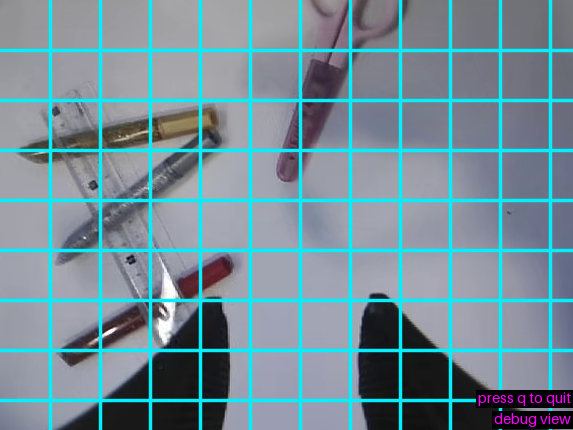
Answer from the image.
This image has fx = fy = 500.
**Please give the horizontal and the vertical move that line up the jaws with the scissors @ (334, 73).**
Right: 2.7 cm / up: 2.7 cm

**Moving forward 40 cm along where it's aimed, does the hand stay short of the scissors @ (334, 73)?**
No

